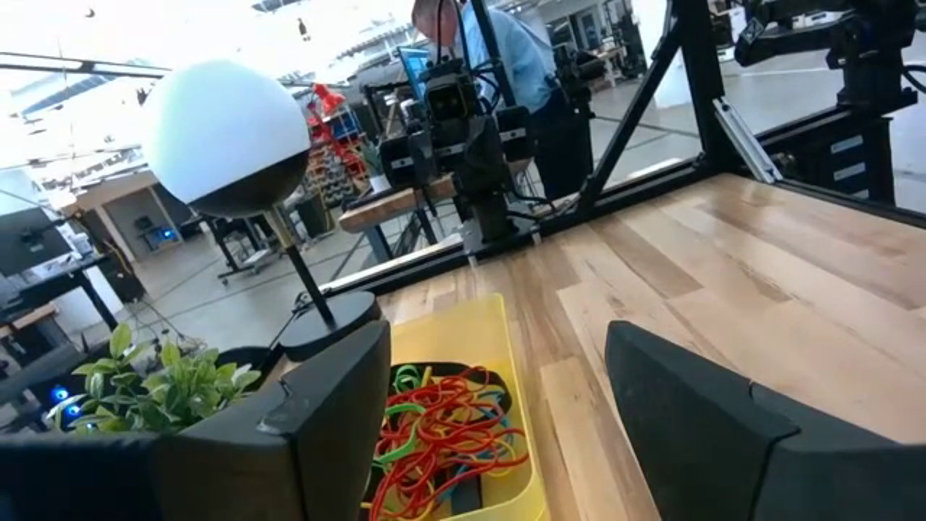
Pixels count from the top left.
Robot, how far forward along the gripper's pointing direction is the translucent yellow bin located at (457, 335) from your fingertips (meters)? 0.312
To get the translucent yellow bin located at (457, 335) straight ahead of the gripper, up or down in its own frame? down
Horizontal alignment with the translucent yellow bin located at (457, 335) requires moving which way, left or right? left
